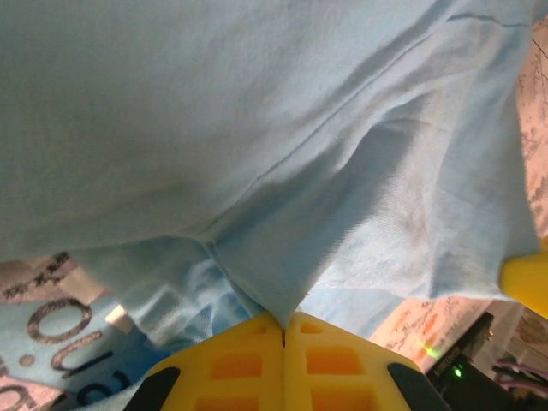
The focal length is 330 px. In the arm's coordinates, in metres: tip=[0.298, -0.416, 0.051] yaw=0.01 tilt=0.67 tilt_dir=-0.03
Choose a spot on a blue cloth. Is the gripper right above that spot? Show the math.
Blue cloth: pixel (236, 158)
Going straight down, the gripper lands at: (239, 286)
Offset right in the image ≈ 0.001 m
Offset up in the image ≈ 0.044 m
Image right, in the arm's axes = (cos(yaw), sin(yaw)) = (cos(0.01), sin(0.01)) = (1.000, 0.010)
Image up, in the arm's axes = (-sin(yaw), cos(yaw)) = (-0.010, 1.000)
Move = offset right × image right + offset up × image up = 0.001 × (1.000, 0.010) + 0.044 × (-0.010, 1.000) = (0.001, 0.044) m
Goal = tip + move = (0.298, -0.416) + (0.001, 0.044) = (0.299, -0.372) m
Length of the move = √(0.001² + 0.044²) = 0.044 m
Lined up (within 0.02 m)? 0.044 ≥ 0.02, so no
